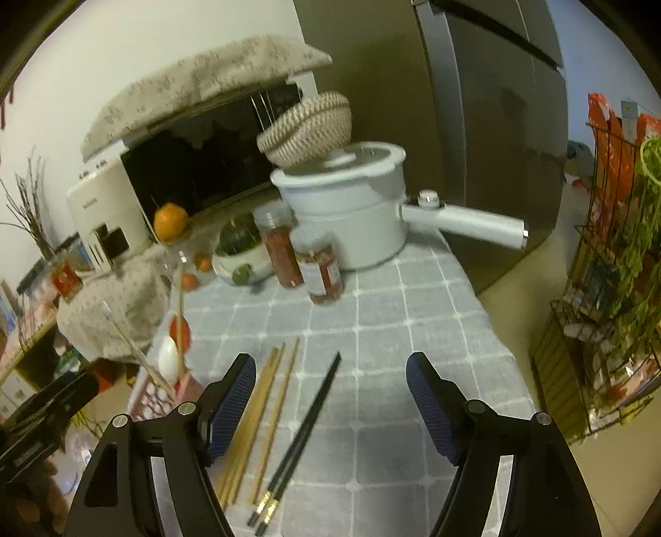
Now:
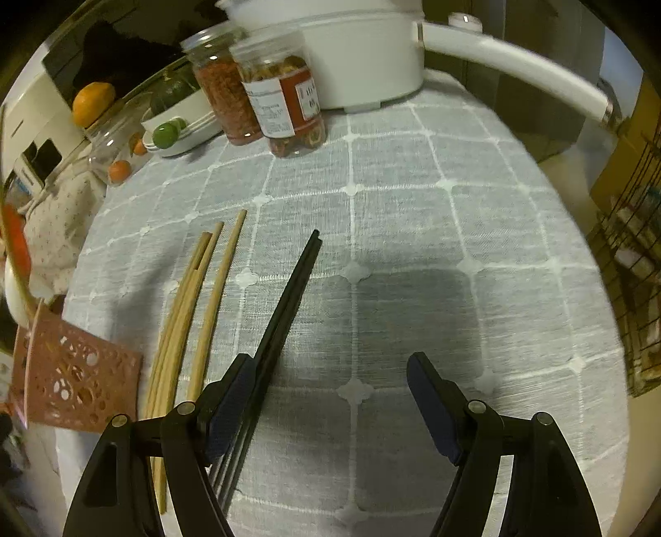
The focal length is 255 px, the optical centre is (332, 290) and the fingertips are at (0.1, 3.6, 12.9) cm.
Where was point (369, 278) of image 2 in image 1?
[364, 376]
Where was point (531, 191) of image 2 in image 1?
[463, 317]
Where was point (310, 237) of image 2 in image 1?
[335, 355]
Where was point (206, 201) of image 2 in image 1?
[271, 327]
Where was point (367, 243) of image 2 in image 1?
[364, 358]
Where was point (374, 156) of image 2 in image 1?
[371, 307]
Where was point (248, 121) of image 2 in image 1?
[295, 276]
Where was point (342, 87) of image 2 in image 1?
[353, 256]
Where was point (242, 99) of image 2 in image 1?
[293, 263]
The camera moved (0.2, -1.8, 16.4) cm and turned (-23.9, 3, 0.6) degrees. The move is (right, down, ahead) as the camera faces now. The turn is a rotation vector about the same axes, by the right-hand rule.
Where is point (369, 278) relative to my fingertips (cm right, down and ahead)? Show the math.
Same point in image 1: (364, 376)
Lens distortion: too large to triangulate
Depth ≈ 14.7 cm
Right of the camera = (x − centre x) × depth ÷ focal length = (369 − 332) × 14.7 ÷ 255 = 2.1 cm
Down from the camera = (y − centre y) × depth ÷ focal length = (278 − 290) × 14.7 ÷ 255 = -0.7 cm
From the fingertips = (right, down, depth) − fingertips = (2.1, -0.7, 14.7) − (0.1, 3.6, 12.9) = (2.0, -4.3, 1.8) cm
If I closed now, would that point be between the fingertips? no
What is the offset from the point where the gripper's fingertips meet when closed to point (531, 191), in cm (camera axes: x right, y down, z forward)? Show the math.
Same point in image 1: (463, 317)
Lens distortion: too large to triangulate
Depth ≈ 14.8 cm
Right of the camera ≈ 16.2 cm
Down from the camera ≈ -8.0 cm
From the fingertips = (right, down, depth) − fingertips = (16.2, -8.0, 14.8) − (0.1, 3.6, 12.9) = (16.1, -11.6, 1.9) cm
If I closed now, would that point be between the fingertips? no
